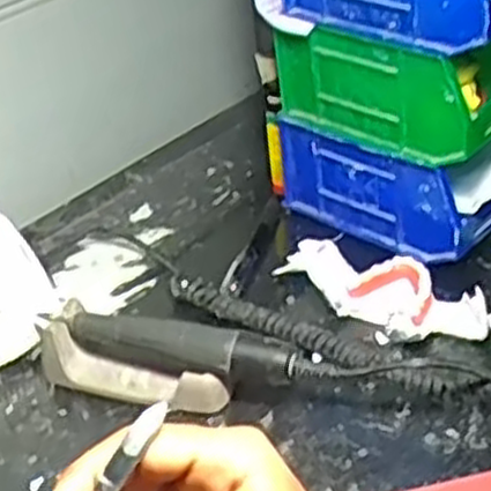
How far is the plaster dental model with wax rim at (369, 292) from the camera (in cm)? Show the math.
Endpoints: (289, 255), (483, 341)
Real size ≈ 14.7 cm
Size in pixels = √((483 - 289)² + (341 - 255)²) = 212 px
Focal length ≈ 900 px
Depth = focal length · real size / size in pixels = 900 · 14.7 / 212 = 62.4 cm
